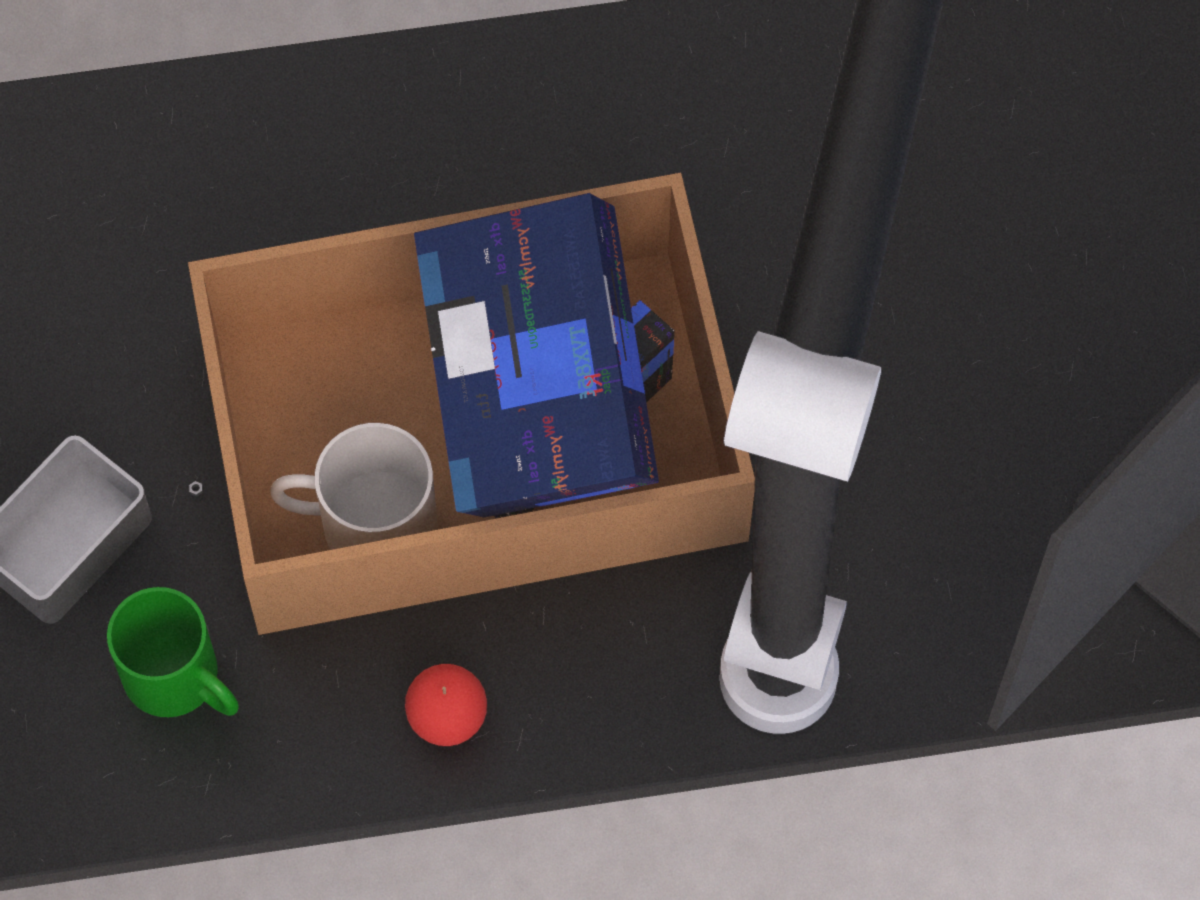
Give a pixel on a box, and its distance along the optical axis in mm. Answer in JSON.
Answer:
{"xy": [535, 356], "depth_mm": 2491}

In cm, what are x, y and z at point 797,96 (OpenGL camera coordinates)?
(16.0, 28.6, -278.6)

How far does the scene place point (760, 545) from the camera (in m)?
2.201

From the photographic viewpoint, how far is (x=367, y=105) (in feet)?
9.124

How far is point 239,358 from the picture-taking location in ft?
8.827

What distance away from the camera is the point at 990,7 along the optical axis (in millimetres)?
2818

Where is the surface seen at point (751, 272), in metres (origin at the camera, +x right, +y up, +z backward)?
(0.120, 0.141, -2.724)

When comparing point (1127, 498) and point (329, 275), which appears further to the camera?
point (329, 275)

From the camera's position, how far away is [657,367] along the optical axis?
2634 millimetres

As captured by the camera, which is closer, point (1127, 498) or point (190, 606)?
point (1127, 498)

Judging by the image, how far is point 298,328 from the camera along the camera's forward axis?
2701 millimetres

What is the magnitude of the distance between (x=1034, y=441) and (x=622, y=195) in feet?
1.227

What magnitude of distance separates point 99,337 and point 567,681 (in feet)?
1.527

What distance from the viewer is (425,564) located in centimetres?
254.2

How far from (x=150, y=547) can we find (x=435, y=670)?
25.6 cm

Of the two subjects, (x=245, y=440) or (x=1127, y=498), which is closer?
(x=1127, y=498)

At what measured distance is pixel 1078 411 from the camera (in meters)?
2.678

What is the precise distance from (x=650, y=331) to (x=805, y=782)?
31.94 inches
